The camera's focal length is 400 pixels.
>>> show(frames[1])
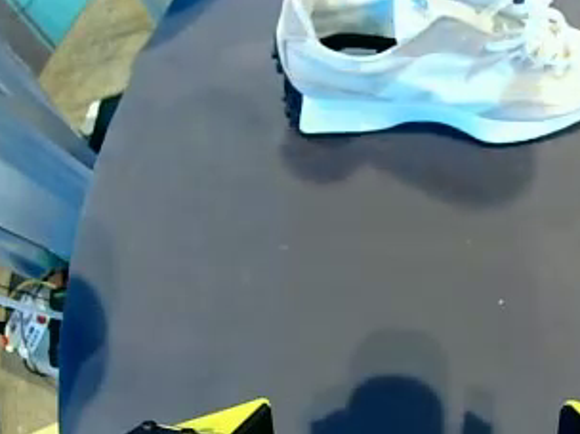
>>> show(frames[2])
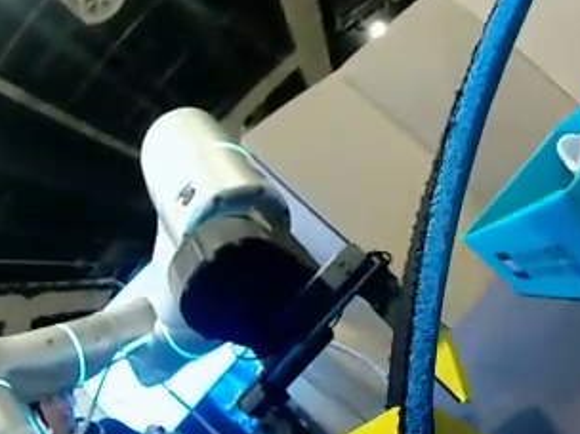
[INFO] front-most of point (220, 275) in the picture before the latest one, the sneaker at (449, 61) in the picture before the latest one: the sneaker at (449, 61) in the picture before the latest one
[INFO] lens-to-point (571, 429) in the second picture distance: 23.2 cm
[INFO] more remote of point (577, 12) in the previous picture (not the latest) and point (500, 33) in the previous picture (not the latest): point (577, 12) in the previous picture (not the latest)
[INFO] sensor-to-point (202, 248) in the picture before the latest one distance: 33.3 cm
